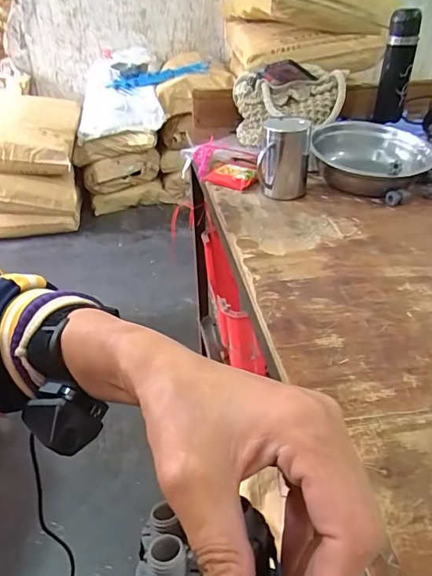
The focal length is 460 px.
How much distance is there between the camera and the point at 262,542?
0.178 metres

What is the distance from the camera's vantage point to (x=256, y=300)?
0.582 meters

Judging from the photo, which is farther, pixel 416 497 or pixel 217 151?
pixel 217 151

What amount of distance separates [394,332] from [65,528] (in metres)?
1.035

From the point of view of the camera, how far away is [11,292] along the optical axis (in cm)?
35.0

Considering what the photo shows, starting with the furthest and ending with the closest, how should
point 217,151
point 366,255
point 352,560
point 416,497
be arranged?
1. point 217,151
2. point 366,255
3. point 416,497
4. point 352,560

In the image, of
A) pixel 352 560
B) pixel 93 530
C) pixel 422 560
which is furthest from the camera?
pixel 93 530

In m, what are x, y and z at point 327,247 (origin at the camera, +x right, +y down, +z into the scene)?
(0.164, -0.059, 0.684)

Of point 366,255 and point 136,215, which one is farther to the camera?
point 136,215

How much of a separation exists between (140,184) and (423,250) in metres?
2.334

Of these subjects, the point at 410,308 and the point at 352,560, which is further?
the point at 410,308

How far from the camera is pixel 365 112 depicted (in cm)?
122.2

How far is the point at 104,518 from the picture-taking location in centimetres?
116.7

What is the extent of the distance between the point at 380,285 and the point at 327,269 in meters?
0.073

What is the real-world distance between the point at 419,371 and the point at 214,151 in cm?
64.8

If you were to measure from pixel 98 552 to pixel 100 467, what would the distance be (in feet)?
0.844

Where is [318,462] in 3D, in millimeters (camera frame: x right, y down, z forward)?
(36, 61, 157)

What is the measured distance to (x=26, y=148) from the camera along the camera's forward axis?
7.705 feet

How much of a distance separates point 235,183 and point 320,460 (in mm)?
766

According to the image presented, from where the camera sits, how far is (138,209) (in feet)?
9.359

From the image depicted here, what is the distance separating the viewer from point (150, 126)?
266.6 centimetres

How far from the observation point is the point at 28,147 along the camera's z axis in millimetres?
2352

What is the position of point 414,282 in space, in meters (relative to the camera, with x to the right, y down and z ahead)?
(0.261, -0.007, 0.606)
